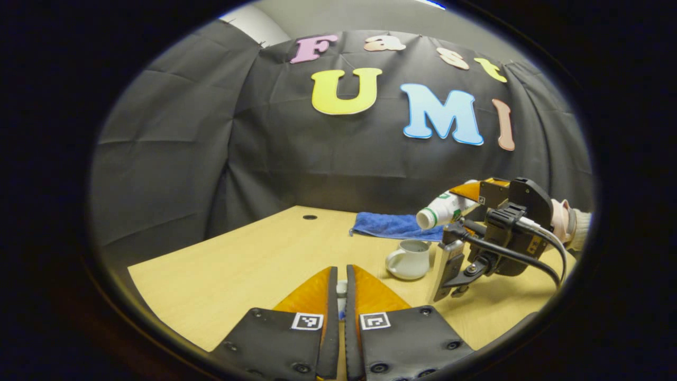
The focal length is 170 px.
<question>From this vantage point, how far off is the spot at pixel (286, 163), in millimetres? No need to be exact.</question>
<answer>804</answer>
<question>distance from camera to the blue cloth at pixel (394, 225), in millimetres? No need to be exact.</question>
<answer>553</answer>
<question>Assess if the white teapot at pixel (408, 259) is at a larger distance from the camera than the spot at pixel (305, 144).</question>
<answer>nope</answer>
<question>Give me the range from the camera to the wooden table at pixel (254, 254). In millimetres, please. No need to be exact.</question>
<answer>355</answer>
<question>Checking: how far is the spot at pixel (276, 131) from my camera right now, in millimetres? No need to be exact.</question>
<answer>770</answer>
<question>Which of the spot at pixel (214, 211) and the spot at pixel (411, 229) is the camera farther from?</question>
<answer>spot at pixel (214, 211)</answer>
